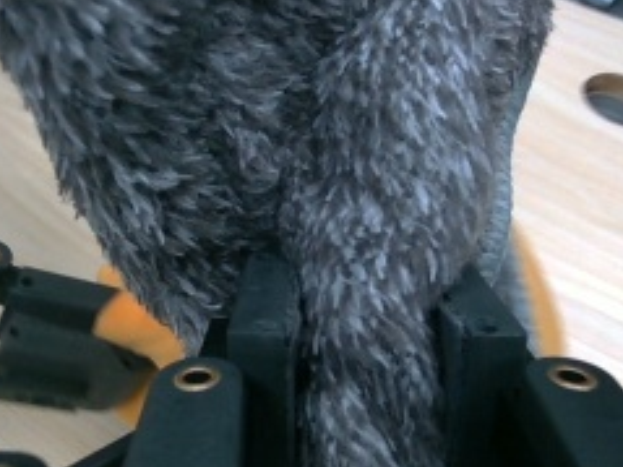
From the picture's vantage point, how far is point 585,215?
29.6 cm

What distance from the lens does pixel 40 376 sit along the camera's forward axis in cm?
13.6

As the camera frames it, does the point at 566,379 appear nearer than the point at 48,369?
Yes

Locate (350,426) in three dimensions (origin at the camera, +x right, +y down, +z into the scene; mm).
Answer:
(5, 25, 74)

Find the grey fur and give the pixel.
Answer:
[275,82]

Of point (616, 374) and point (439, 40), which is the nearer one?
point (439, 40)

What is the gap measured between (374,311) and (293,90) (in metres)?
0.04

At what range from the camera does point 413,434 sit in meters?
0.07

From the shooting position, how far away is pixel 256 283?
83 mm

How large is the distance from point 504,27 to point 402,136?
0.084 ft

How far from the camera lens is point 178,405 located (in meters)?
0.06

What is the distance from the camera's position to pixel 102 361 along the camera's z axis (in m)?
0.14

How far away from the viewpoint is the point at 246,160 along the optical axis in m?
0.09

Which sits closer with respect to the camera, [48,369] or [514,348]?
[514,348]

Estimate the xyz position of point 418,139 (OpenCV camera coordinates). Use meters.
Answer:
(0.015, -0.013, 0.079)

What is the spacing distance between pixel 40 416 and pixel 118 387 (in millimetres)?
100

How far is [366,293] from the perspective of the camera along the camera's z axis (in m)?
0.08

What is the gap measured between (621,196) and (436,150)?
270mm
